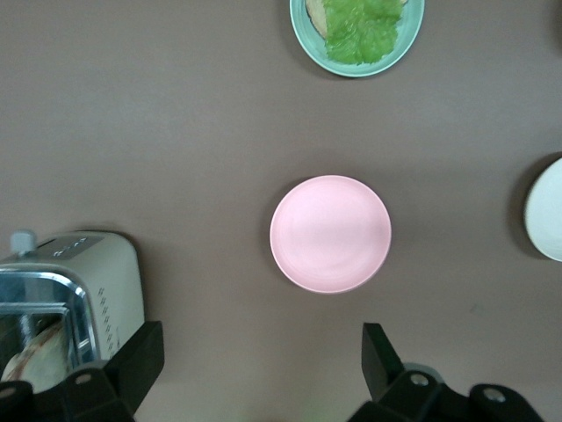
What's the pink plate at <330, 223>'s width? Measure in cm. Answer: 20 cm
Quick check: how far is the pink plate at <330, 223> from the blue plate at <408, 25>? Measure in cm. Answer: 33 cm
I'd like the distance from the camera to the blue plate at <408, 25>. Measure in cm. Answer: 51 cm
